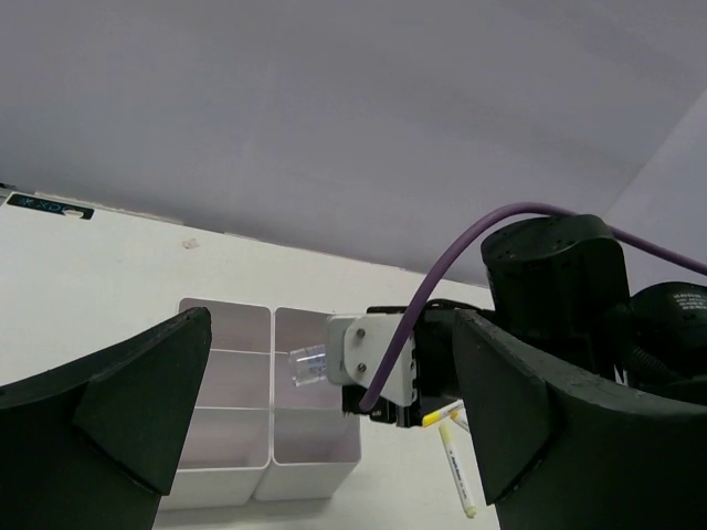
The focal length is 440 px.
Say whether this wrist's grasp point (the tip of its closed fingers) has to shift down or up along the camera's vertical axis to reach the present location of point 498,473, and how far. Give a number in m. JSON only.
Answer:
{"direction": "down", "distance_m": 0.032}

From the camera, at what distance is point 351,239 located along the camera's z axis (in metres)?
0.900

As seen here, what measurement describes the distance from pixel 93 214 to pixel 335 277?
417 mm

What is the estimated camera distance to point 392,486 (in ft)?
1.650

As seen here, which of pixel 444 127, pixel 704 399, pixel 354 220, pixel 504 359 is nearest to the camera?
pixel 504 359

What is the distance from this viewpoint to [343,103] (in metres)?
0.721

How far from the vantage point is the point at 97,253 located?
0.625 metres

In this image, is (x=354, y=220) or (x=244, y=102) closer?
(x=244, y=102)

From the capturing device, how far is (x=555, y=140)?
2.790ft

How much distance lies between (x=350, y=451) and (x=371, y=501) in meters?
0.078

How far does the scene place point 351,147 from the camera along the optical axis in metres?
0.774

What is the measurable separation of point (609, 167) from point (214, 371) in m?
0.910

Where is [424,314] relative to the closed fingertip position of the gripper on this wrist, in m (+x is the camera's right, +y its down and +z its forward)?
(0.063, 0.016, 0.168)

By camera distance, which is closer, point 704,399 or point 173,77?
point 704,399

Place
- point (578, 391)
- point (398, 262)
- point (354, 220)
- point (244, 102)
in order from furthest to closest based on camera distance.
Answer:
point (398, 262), point (354, 220), point (244, 102), point (578, 391)

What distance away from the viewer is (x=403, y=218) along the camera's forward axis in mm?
893

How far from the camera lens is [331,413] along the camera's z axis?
44.5 cm

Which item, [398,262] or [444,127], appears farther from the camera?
[398,262]

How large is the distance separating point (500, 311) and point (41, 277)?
565 millimetres

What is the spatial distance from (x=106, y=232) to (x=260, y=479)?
1.534 feet

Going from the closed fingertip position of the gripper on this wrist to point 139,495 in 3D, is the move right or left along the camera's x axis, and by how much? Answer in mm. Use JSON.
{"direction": "left", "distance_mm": 43}

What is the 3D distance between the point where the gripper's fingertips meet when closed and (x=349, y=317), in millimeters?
109

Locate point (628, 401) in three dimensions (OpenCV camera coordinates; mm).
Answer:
(45, 21, 69)

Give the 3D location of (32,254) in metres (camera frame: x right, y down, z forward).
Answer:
(-0.420, -0.020, 0.577)

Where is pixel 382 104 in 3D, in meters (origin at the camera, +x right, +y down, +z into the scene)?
(0.064, -0.281, 0.736)

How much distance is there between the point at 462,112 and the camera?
30.48 inches

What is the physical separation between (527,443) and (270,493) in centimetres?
40.1
